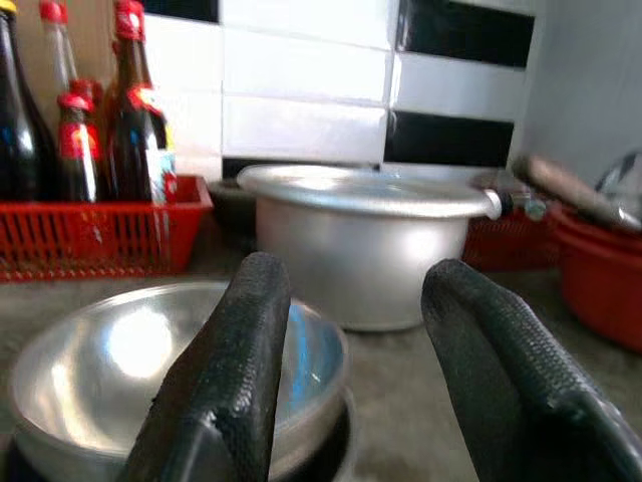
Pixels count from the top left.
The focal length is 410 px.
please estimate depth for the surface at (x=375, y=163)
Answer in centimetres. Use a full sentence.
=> From where the picture was taken, the surface at (x=375, y=163) is about 74.3 centimetres away.
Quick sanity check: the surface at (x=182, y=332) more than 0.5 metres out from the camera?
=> No
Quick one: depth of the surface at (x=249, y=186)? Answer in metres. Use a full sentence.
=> Along the camera's viewing axis, the surface at (x=249, y=186) is 0.368 metres out.
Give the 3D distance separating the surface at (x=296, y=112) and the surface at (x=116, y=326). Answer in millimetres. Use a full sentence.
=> The 3D distance between the surface at (x=296, y=112) and the surface at (x=116, y=326) comes to 526 millimetres.
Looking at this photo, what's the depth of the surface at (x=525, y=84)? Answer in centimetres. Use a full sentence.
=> The surface at (x=525, y=84) appears at a camera distance of 78.7 centimetres.
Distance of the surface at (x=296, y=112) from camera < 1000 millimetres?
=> Yes
